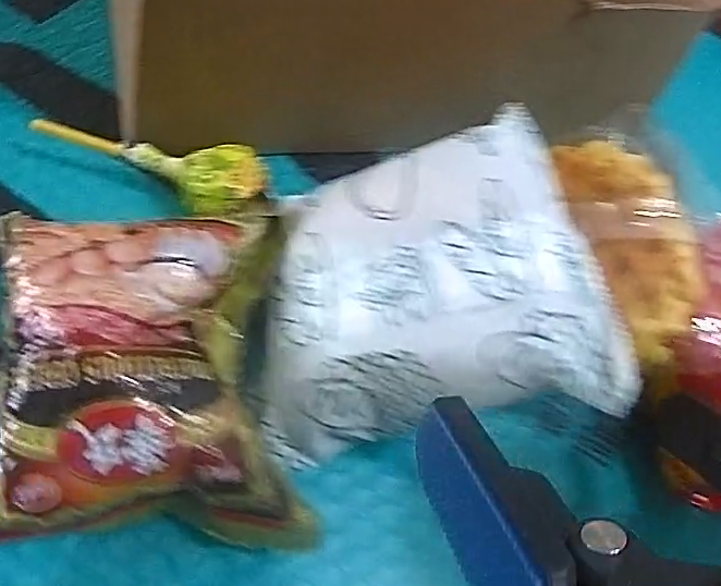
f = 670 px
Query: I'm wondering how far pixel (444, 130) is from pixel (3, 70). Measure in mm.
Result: 170
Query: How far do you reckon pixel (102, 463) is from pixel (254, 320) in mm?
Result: 57
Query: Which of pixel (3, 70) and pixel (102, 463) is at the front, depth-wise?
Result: pixel (102, 463)
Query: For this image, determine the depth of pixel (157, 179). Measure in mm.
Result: 212
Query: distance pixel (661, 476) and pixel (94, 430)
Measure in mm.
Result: 188
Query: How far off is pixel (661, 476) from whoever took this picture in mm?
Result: 215
